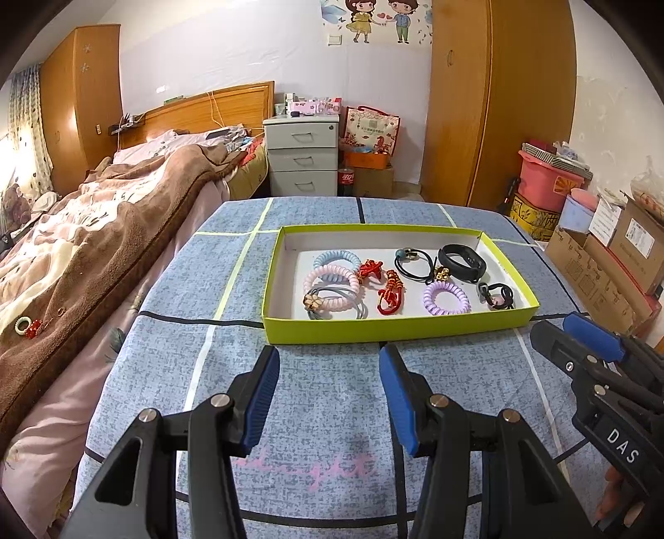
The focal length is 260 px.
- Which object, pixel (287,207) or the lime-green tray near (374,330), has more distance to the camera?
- Pixel (287,207) lies farther out.
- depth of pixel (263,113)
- I'd say 135.9 centimeters.
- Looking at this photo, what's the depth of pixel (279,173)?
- 131.0 centimeters from the camera.
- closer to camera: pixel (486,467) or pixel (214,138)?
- Pixel (486,467) is nearer.
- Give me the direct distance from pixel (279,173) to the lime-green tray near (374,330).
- Best guess: 132.6 centimeters.
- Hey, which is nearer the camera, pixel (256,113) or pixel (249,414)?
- Looks like pixel (249,414).
